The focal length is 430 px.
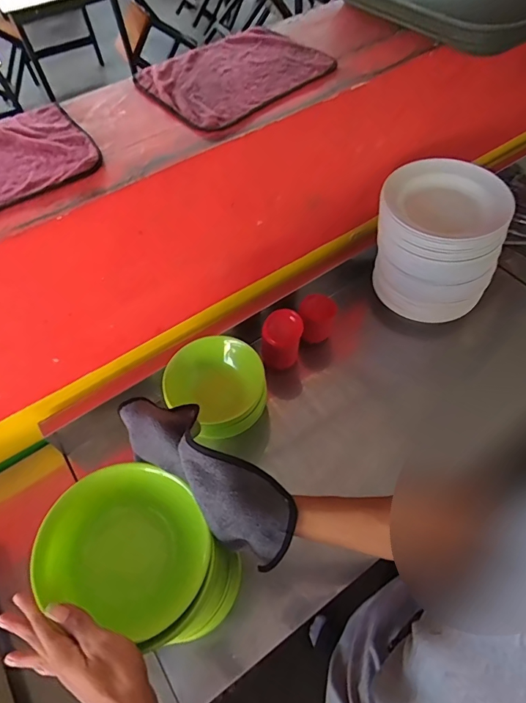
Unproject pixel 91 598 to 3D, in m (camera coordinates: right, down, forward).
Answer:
(-0.166, 0.239, 0.410)

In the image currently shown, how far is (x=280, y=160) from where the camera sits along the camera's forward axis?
0.714 m

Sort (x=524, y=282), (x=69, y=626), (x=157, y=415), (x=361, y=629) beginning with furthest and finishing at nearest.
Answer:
(x=524, y=282), (x=361, y=629), (x=157, y=415), (x=69, y=626)

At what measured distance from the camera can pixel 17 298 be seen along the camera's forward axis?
59.6cm

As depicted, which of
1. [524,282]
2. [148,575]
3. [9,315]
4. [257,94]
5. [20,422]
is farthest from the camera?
[524,282]

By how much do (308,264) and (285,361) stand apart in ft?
0.723

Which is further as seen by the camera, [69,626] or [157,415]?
[157,415]

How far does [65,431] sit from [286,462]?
0.421 meters

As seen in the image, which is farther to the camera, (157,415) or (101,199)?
(101,199)

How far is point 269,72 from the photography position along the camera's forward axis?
0.719 metres

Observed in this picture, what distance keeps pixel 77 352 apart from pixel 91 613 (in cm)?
44.5

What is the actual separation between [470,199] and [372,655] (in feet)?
2.462

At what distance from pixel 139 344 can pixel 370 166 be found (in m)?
0.575

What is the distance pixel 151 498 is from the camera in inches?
18.87

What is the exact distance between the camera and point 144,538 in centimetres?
45.5

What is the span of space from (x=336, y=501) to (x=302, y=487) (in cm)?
31.6

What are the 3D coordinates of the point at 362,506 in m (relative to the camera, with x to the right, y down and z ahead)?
(0.107, 0.167, 0.459)

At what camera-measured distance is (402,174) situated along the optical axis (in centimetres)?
81.2

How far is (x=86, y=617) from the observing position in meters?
0.393

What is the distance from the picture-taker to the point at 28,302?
61.1 cm

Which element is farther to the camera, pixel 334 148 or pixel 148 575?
pixel 334 148

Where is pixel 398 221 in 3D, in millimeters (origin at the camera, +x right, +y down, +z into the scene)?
(237, -227, 756)

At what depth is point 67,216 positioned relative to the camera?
21.72 inches
